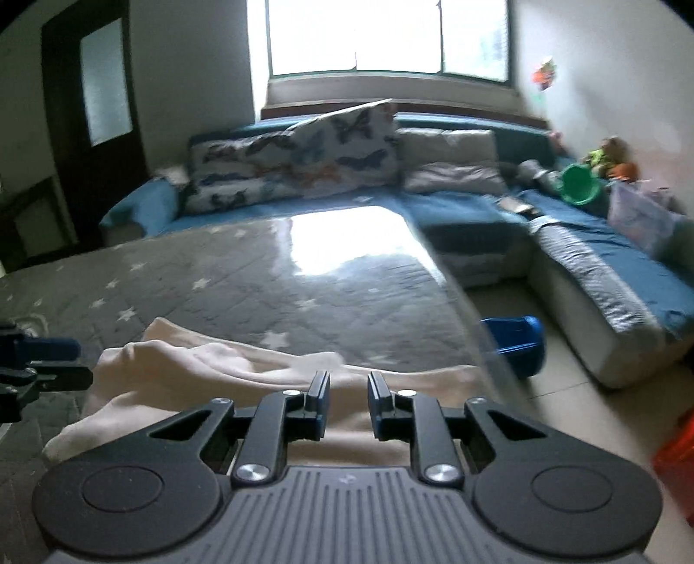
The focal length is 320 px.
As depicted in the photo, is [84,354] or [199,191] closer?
[84,354]

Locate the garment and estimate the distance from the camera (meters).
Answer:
(195, 369), 0.177 meters

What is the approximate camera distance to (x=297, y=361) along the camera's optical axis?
238 millimetres

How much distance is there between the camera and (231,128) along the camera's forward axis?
167.3 cm

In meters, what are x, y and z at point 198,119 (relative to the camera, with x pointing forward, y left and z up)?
(1.604, 0.911, 1.110)

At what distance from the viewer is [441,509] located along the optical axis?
0.152 ft

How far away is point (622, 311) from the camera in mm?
781

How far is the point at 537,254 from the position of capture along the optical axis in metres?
1.289

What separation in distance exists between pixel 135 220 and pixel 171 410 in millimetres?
1257

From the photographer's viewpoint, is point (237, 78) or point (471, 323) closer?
point (471, 323)

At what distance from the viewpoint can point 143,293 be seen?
0.341 m

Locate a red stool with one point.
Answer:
[677, 460]

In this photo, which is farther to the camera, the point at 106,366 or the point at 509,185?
the point at 509,185

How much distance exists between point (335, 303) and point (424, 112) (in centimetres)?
211.2

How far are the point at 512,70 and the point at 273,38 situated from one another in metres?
2.080

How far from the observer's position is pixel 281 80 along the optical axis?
200.6cm

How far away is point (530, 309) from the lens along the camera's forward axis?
1.294 m

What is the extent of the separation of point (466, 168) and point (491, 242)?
1.786 feet

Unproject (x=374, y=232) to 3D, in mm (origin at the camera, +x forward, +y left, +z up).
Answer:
(429, -36, 91)

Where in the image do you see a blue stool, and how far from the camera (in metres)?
[516,343], 0.996 metres
